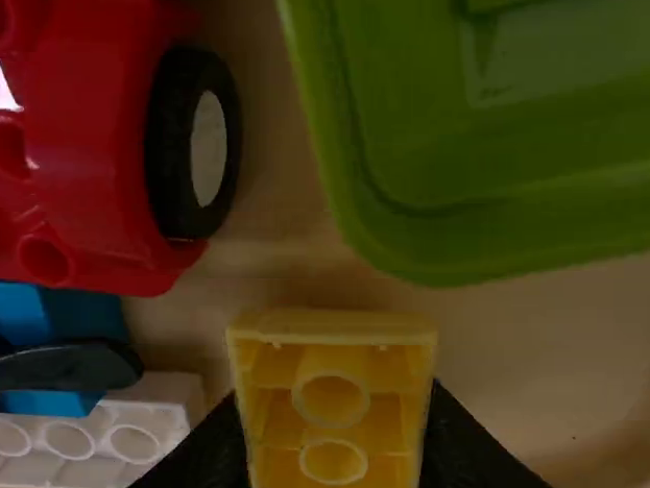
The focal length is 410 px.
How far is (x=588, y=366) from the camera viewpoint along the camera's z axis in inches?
3.39

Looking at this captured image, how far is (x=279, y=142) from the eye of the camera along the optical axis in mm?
72

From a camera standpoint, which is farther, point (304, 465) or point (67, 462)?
point (67, 462)

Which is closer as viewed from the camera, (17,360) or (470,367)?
(17,360)

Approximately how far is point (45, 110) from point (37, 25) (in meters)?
0.01

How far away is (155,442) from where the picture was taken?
94 mm

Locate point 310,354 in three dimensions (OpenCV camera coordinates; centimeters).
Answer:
(-0.3, 1.9, 7.2)

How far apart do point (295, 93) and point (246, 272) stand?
3.7cm

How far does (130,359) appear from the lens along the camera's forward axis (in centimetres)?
6.6

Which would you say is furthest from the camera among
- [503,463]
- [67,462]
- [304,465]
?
[67,462]

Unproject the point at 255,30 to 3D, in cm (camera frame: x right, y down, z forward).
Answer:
(-1.1, -3.4, 6.5)

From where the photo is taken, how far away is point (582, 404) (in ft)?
0.30

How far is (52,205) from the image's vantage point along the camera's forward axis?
1.82 inches

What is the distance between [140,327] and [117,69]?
0.211 feet

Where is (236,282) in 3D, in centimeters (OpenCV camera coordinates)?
(-1.9, 0.8, 8.6)

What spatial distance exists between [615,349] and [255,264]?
7.7 cm

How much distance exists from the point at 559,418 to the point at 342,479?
0.05 meters

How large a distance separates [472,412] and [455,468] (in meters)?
0.04

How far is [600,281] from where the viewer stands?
7.7 cm

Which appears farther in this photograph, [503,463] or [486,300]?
[486,300]

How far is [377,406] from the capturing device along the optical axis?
0.08 metres

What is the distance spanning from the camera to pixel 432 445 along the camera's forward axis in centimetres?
7.1

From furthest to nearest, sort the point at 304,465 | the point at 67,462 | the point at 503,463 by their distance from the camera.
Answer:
1. the point at 67,462
2. the point at 304,465
3. the point at 503,463
